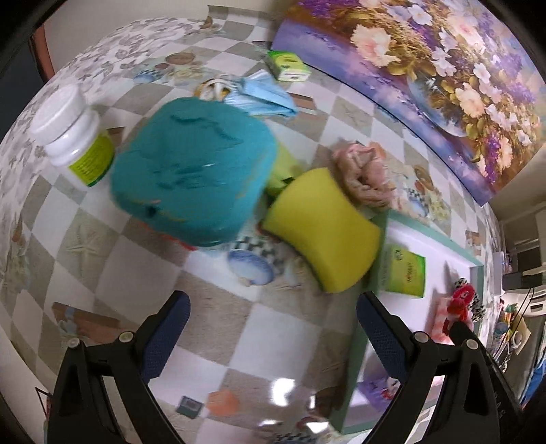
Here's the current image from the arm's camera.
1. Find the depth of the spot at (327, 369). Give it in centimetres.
16.3
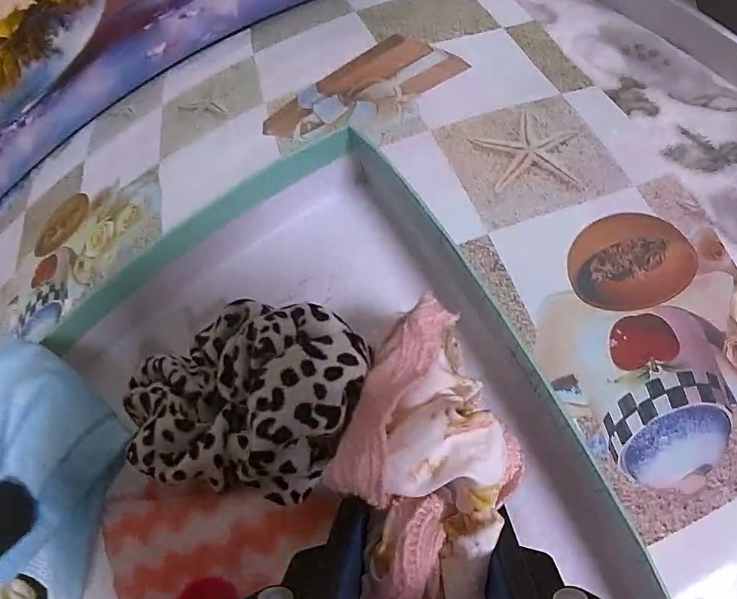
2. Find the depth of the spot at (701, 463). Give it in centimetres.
11.4
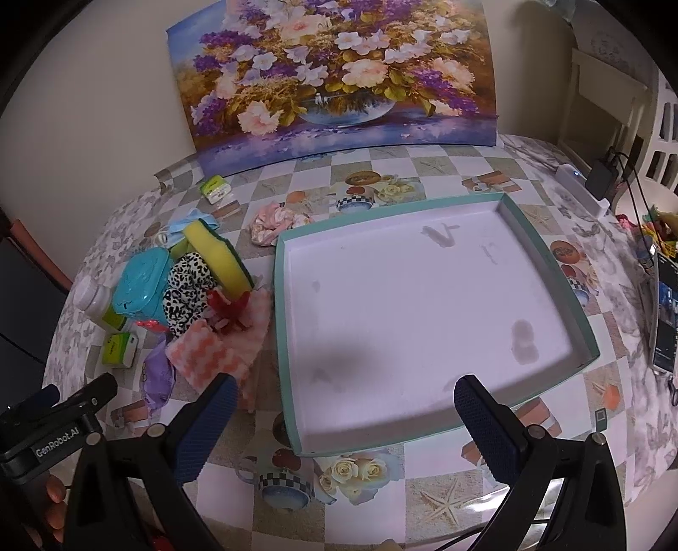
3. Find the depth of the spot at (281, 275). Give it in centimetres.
26.2
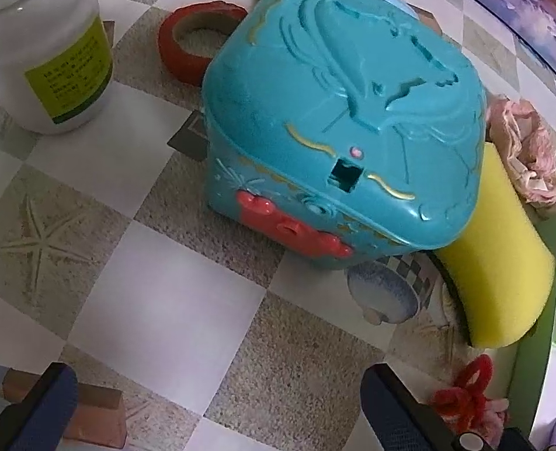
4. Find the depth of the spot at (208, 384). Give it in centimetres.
13.6
